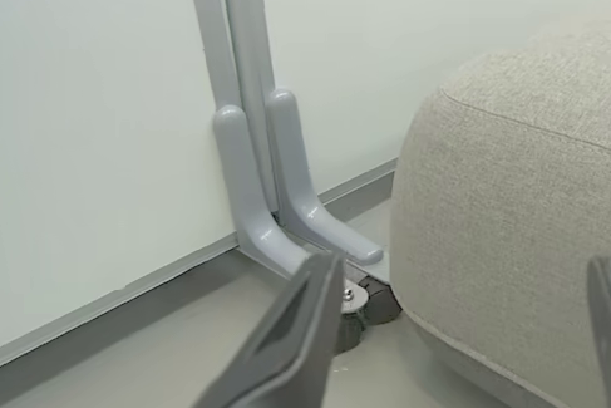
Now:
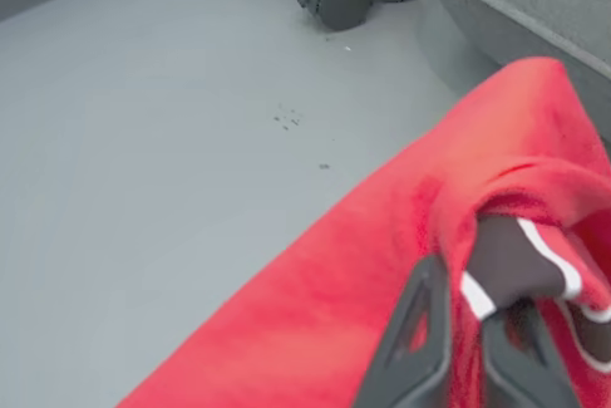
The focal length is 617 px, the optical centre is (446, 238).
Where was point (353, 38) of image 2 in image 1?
[349, 359]
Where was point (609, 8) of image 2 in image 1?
[532, 355]
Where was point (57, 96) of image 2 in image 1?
out of view
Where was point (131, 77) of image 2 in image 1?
out of view
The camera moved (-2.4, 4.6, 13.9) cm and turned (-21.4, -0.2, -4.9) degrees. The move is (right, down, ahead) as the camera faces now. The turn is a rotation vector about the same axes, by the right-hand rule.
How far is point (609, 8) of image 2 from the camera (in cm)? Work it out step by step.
Match in image 1: (532, 355)
Lens distortion: small
With the camera's turn undone = (532, 355) rotated by (21.4, 0.2, 4.9) degrees = (534, 129)
Shift in y = 129 - 8 = 121 px
Pixels from centre = 129 - 238 = -109 px
Depth = (focal length * move down - pixels from centre * move ahead) / shift = (617 * 4.6 - (-109) * 13.9) / 121 = (2838.2 - (-1515.1)) / 121 = 4353.3 / 121 = 36.0 cm
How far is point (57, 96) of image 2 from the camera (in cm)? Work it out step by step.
Match in image 1: out of view, so can't triangulate
Estimated depth ≈ 49.1 cm
